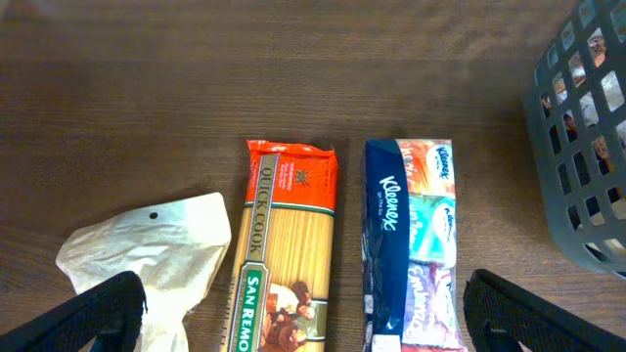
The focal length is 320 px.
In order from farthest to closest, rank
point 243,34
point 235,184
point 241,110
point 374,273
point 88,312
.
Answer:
point 243,34 > point 241,110 > point 235,184 > point 374,273 > point 88,312

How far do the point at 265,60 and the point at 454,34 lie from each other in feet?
0.762

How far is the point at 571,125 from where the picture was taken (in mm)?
254

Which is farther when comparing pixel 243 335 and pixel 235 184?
pixel 235 184

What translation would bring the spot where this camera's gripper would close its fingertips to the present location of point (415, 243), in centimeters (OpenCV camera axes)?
(7.5, 1.5, 13.5)

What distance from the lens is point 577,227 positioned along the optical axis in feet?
0.821

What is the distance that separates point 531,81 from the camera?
35.2 centimetres

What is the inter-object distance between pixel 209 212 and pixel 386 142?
173 mm

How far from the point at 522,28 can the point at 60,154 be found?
566 mm

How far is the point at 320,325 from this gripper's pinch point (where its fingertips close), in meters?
0.181

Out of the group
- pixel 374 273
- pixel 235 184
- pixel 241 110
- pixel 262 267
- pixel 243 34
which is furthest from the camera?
pixel 243 34

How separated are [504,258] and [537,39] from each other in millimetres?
269

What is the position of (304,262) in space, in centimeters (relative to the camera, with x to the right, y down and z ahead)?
(-0.7, 7.2, 26.8)

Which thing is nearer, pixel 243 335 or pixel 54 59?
pixel 243 335

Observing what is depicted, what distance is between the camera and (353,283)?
288 mm

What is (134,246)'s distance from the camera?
28.0cm

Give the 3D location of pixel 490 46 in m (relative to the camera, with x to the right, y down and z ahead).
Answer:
(0.211, -0.155, 0.374)

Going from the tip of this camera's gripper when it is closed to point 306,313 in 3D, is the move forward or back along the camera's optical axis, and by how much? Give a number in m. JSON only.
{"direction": "forward", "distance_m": 0.158}

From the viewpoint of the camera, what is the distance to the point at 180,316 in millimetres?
249

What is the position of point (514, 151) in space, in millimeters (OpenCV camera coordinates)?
(208, -27, 324)

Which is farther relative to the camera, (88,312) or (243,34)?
(243,34)

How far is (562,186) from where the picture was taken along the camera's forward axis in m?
0.266

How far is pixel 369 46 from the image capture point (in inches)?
15.21

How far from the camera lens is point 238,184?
1.087 ft

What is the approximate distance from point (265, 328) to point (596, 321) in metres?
0.275

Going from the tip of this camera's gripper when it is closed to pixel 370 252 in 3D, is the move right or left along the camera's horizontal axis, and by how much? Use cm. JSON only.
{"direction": "right", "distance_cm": 4.7}

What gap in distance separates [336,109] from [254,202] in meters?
0.144
